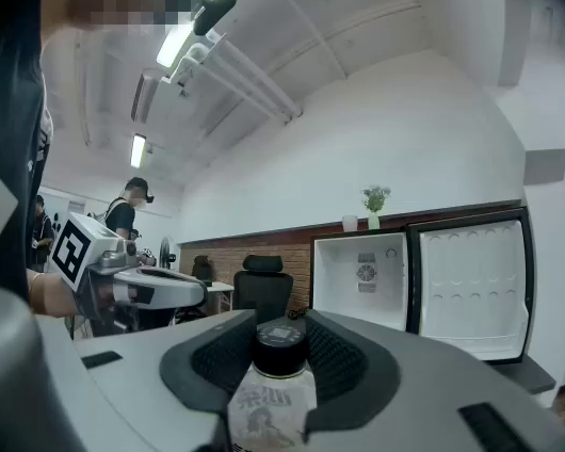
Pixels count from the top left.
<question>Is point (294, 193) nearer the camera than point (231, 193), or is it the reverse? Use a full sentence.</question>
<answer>Between point (294, 193) and point (231, 193), the one that comes first in depth is point (294, 193).</answer>
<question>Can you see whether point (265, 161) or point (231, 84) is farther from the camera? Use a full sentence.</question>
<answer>As for point (265, 161) and point (231, 84), the farther away is point (265, 161).</answer>
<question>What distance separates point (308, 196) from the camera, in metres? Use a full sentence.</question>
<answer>Point (308, 196) is at a depth of 1.5 meters.</answer>
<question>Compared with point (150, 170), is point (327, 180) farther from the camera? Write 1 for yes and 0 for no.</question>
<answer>0</answer>
